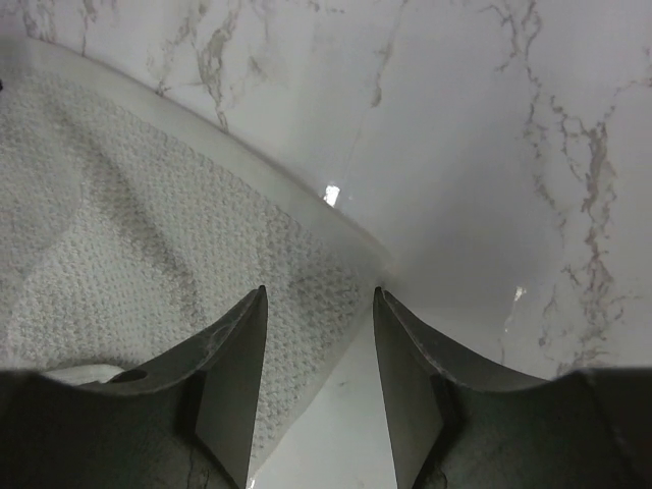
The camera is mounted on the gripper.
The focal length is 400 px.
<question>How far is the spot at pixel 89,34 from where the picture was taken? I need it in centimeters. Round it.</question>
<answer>19 centimeters</answer>
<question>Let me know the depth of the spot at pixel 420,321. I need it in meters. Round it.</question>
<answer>0.11 meters</answer>
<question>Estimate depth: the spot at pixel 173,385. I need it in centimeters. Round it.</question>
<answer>6 centimeters</answer>
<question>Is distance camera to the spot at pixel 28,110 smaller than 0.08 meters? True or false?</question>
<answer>False</answer>
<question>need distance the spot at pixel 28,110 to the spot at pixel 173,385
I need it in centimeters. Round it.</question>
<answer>22 centimeters</answer>
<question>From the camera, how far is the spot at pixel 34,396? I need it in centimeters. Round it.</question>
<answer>4 centimeters</answer>
